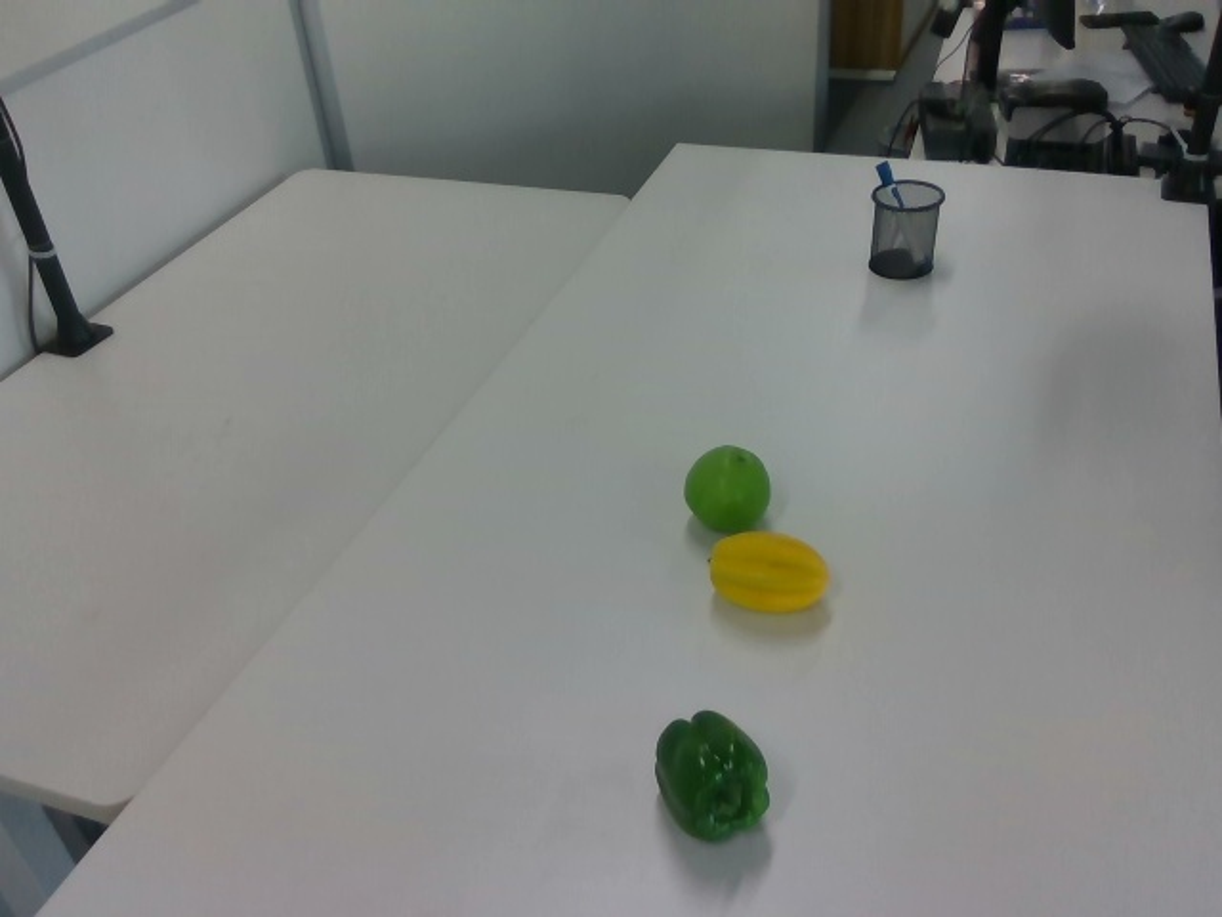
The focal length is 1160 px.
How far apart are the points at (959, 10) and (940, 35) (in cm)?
2.8
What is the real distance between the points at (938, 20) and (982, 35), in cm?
9.8
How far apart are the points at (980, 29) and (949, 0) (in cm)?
10.1
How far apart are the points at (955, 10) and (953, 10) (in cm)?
0.3
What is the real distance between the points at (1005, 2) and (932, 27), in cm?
10.2
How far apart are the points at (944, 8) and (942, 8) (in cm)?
0.2
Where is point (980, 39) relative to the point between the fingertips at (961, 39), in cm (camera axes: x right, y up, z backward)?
2.9, 1.1, -3.0
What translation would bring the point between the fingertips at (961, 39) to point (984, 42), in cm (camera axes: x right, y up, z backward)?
3.2, 0.6, -2.8
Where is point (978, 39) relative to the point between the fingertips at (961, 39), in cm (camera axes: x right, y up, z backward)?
2.7, 1.1, -3.1
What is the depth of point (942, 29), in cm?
113.0
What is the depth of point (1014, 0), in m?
1.18
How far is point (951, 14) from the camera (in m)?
1.12
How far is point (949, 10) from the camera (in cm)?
112.0
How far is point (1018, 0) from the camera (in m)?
1.19
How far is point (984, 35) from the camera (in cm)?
120.1
